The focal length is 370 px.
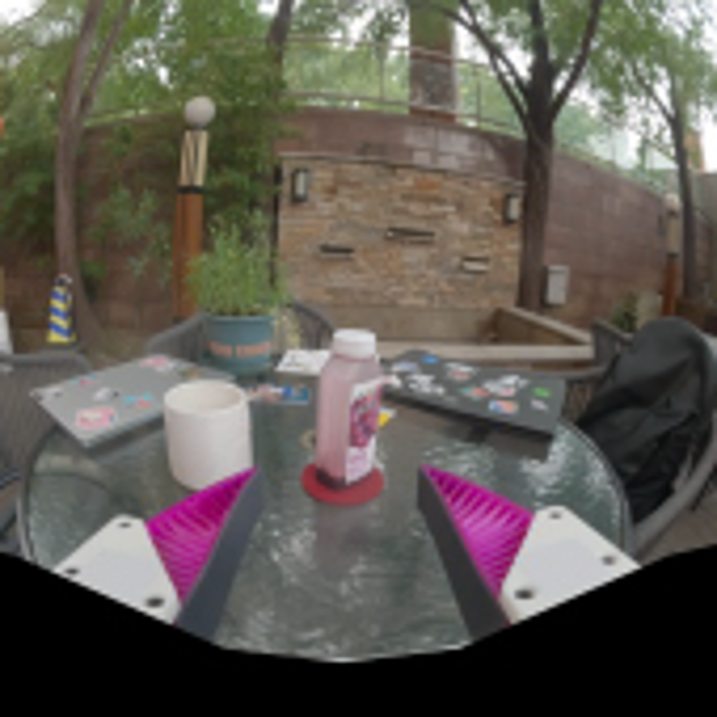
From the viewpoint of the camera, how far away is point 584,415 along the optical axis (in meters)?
0.642

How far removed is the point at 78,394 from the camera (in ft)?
1.438

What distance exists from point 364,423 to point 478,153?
3.684 meters

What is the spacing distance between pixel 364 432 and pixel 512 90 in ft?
13.079

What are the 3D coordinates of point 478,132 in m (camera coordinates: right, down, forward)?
(1.246, -2.237, 3.060)

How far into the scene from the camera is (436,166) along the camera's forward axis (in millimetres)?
3085

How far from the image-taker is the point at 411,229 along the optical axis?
325.1 cm

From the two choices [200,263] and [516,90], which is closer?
[200,263]

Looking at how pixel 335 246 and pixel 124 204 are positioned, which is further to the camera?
pixel 335 246

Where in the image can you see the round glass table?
[335,596]

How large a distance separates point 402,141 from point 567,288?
2505 mm

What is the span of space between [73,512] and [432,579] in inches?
13.10

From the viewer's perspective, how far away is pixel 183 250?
7.508ft

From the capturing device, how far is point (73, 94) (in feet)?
5.450

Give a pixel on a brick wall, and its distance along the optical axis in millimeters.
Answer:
(398, 229), 3233 millimeters

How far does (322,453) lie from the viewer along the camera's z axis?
374 mm

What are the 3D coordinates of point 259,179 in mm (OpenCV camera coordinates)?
(-764, -1377, 2537)

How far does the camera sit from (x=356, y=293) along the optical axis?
3.374 metres

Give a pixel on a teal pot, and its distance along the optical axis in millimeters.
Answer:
(246, 343), 646 millimeters

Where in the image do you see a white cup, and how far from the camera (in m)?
(208, 432), 0.322 m

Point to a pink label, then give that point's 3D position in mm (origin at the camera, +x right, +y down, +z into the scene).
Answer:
(352, 415), at (-6, 53, 336)

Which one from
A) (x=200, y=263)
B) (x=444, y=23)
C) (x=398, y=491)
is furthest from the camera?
(x=444, y=23)
